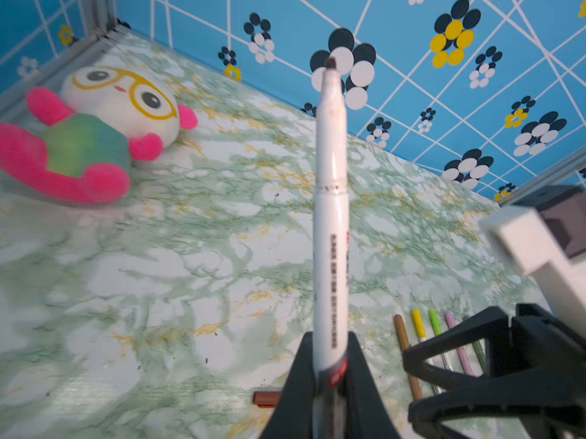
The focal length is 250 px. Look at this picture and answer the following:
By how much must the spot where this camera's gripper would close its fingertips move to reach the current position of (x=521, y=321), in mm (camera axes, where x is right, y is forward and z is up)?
(138, 51, -20)

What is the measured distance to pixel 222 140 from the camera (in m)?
0.448

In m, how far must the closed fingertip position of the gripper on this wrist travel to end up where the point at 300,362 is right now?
0.021

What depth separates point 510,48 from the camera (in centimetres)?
45.2

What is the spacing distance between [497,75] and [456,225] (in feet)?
1.142

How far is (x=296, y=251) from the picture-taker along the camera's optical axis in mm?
395

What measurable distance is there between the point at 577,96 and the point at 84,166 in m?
0.979

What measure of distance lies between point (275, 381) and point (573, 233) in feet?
0.998

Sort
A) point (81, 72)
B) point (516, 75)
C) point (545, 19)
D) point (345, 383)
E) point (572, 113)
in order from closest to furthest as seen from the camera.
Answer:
point (345, 383), point (81, 72), point (545, 19), point (516, 75), point (572, 113)

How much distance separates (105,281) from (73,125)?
16.2 centimetres

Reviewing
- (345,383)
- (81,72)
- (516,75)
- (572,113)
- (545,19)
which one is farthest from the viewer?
(572,113)

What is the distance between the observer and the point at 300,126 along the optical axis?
551 millimetres

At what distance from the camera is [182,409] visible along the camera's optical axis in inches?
10.57

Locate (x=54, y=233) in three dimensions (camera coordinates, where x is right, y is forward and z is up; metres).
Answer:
(-0.247, 0.303, -0.013)

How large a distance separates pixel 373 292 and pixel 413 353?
0.786 ft

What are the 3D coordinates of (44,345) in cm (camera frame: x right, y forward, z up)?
(-21.5, 26.2, -10.2)

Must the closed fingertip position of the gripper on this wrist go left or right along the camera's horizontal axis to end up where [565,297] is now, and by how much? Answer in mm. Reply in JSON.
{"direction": "right", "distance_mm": 137}

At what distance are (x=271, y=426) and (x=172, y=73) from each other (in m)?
0.558

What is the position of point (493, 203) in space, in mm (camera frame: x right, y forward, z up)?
(691, 754, 50)

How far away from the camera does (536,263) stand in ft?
0.369

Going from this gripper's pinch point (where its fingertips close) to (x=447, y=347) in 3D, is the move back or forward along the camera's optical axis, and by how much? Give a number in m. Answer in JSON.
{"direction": "forward", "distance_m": 0.071}

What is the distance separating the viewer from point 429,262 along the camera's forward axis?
1.618 ft

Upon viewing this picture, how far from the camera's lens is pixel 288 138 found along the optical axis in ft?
1.692

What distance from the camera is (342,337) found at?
7.2 cm

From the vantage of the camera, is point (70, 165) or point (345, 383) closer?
point (345, 383)

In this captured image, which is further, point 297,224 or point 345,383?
point 297,224
